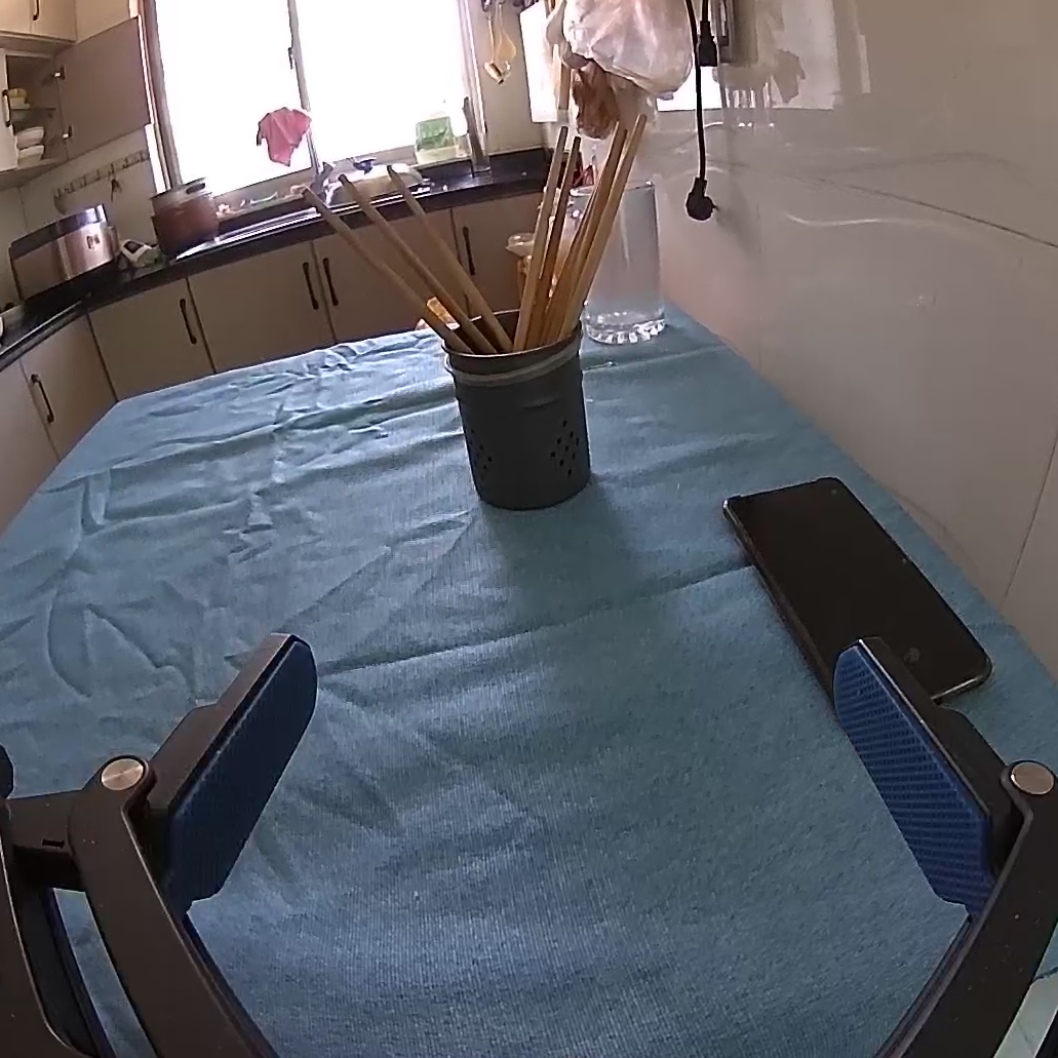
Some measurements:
Query: If you guide a person sharing the camera's view toward the black phone by clock directions, with 12 straight ahead, is it closer to 9 o'clock or 3 o'clock?
Result: 3 o'clock
Query: To keep a napkin apart from the black phone, which side of the photo, left or right, should it be placed on?
Result: left
